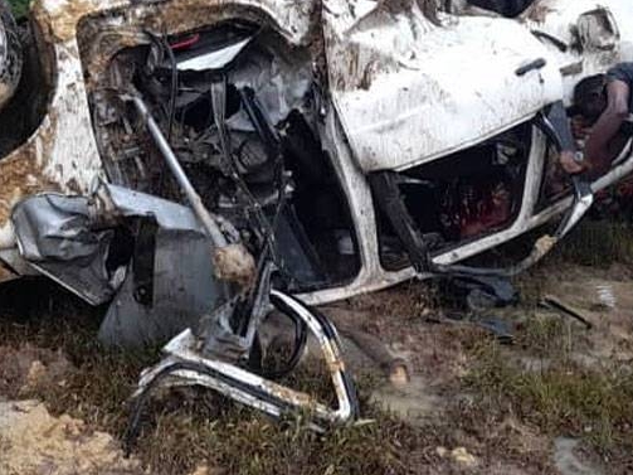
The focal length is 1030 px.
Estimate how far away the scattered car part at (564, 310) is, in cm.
453.1
